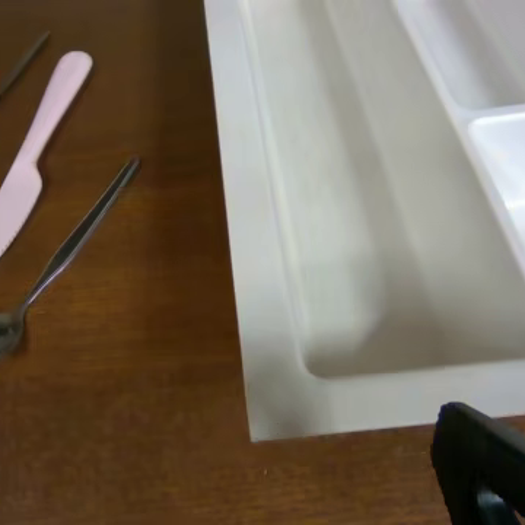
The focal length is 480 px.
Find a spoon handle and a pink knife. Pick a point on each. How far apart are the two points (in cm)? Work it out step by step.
Spoon handle: pixel (73, 242), depth ~ 23.5 cm
Pink knife: pixel (22, 187), depth ~ 25.6 cm
Gap in the image plane ~ 4.6 cm
Depth gap = 25.6 - 23.5 = 2.1 cm
Distance = sqrt(gap in the image plane**2 + depth gap**2) = sqrt(4.6**2 + 2.1**2) = 5.1 cm
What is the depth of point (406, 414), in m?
0.132
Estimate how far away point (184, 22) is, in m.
0.319
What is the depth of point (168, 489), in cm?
17.3
